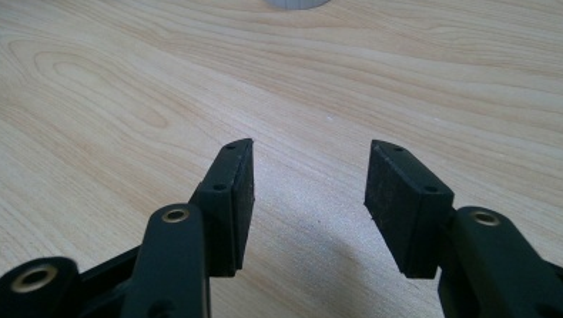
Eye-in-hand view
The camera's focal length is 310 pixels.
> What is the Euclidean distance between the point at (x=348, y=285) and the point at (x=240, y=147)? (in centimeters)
6.6 cm.
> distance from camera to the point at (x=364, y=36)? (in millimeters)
201 mm.
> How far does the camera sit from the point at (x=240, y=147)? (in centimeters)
9.7 cm.
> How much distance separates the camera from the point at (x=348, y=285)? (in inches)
4.5 in.
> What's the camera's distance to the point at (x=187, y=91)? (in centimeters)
18.0 cm.
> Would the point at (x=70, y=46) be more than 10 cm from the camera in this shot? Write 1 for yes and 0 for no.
1
